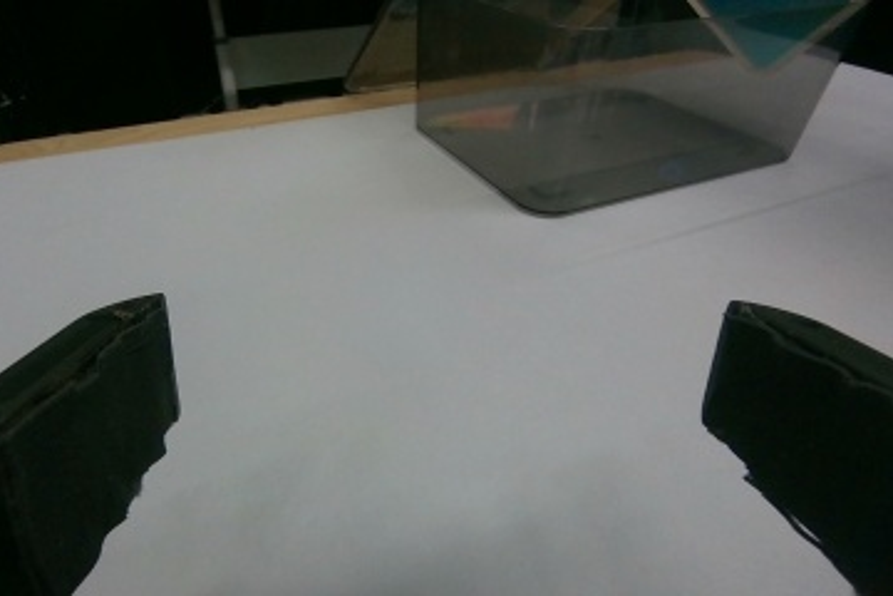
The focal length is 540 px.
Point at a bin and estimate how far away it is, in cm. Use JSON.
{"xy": [611, 127], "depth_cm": 28.2}
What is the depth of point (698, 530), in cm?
16.2
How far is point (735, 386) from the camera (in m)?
0.082
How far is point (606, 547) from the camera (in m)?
0.158
